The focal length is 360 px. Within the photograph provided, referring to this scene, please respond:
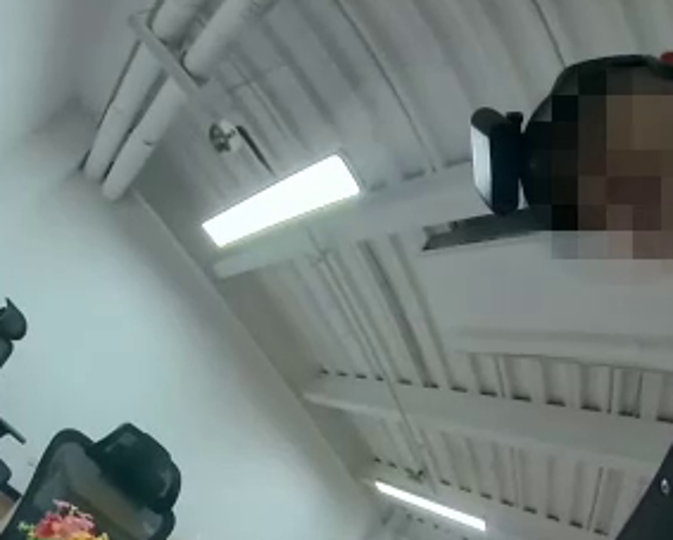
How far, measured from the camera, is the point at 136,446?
0.999 meters

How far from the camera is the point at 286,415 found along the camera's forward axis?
4.125m

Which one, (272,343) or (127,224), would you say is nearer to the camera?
(127,224)

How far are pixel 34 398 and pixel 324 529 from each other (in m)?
4.164

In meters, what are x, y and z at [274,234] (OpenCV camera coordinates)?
(-0.504, -0.308, 3.100)

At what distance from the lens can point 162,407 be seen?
2.995 meters

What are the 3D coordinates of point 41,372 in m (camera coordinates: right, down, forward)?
(-2.438, 0.729, 2.252)

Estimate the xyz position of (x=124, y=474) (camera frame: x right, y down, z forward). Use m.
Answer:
(-0.711, 0.692, 0.950)

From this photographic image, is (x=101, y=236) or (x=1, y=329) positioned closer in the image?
(x=1, y=329)

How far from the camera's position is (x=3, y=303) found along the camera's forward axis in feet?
7.109

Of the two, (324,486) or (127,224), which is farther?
(324,486)

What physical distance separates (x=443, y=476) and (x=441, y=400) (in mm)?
1787

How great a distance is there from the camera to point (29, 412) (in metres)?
2.067

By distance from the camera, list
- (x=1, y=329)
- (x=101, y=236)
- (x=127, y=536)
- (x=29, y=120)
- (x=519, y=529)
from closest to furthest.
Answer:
(x=127, y=536)
(x=1, y=329)
(x=29, y=120)
(x=101, y=236)
(x=519, y=529)

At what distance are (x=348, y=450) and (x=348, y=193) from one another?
4059mm

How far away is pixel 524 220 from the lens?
7.158 feet

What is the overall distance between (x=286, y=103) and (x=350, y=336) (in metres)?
2.315

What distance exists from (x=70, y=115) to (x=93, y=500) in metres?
3.705

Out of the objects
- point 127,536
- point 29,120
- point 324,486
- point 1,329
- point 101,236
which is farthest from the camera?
point 324,486

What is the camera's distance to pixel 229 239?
267.7 centimetres

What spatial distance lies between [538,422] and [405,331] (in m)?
1.369

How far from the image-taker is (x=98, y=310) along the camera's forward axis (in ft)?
9.160

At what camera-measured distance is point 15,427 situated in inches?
76.38
